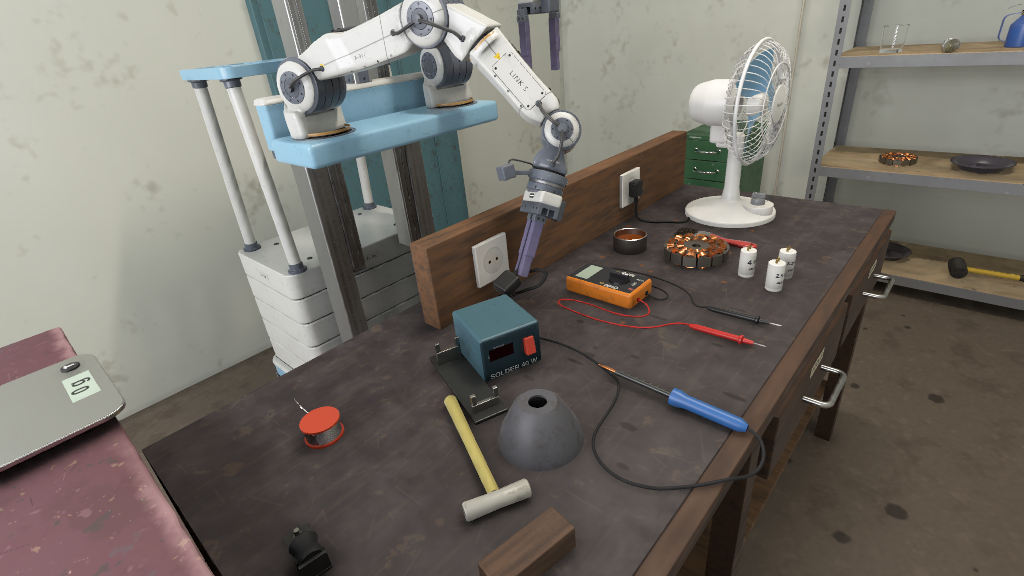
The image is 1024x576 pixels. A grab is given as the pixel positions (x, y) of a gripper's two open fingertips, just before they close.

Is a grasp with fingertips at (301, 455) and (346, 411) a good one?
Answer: Yes

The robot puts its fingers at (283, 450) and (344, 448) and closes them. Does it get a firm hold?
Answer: No

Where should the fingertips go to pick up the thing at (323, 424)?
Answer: [[296, 442], [349, 421]]

